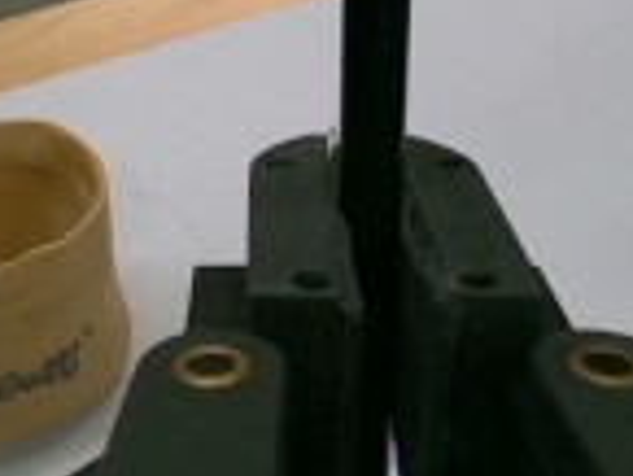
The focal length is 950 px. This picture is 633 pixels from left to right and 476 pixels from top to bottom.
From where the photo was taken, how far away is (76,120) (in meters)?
0.42

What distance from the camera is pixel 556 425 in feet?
0.23

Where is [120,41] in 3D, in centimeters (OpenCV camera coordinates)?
(-10.6, -10.6, 50.1)

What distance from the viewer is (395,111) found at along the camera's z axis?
9.2cm

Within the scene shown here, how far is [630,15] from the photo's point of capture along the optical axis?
500 mm

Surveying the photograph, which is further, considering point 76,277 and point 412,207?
point 76,277

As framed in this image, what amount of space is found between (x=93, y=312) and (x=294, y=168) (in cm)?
18.8

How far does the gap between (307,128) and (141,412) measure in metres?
0.36

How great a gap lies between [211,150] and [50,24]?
16.6 centimetres

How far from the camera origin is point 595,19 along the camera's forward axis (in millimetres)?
497

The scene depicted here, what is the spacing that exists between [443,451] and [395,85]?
1.33 inches

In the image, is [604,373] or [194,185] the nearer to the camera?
[604,373]

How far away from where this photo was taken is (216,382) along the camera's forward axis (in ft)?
0.23

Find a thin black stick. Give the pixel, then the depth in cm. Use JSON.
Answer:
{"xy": [377, 32], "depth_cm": 8.9}

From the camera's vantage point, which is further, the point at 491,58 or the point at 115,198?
the point at 491,58

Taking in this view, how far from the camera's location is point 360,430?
9.8 centimetres

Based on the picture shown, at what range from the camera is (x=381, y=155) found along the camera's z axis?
0.304 ft

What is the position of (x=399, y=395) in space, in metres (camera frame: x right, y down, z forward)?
(0.008, 0.015, 0.096)
